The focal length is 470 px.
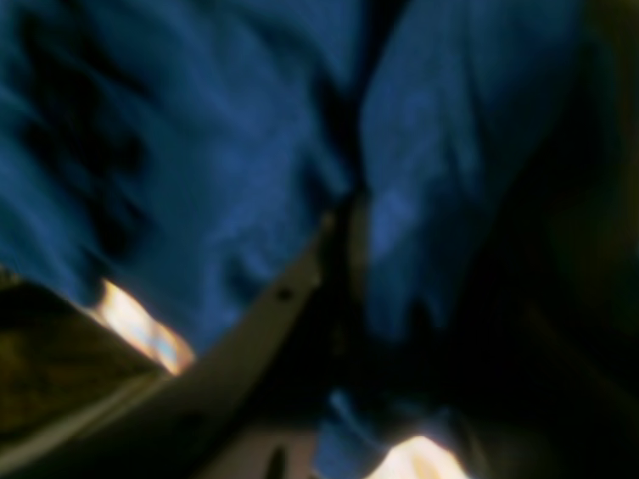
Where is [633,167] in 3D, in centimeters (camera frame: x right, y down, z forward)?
(6.4, -1.5, 8.7)

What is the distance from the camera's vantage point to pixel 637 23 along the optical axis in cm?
8.6

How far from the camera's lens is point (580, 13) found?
0.084 m

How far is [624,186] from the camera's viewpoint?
0.089 m

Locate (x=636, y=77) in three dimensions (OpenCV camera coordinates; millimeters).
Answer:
(65, -34, 88)

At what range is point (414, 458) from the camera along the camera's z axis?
0.607ft

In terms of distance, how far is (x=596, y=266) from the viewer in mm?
97

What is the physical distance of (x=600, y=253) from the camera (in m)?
0.096

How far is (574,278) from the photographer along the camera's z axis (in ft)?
0.331

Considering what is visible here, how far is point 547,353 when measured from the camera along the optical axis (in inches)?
2.61

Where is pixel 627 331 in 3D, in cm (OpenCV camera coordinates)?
(7.0, 2.1, 9.6)

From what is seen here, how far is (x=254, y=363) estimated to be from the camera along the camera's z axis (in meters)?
0.069
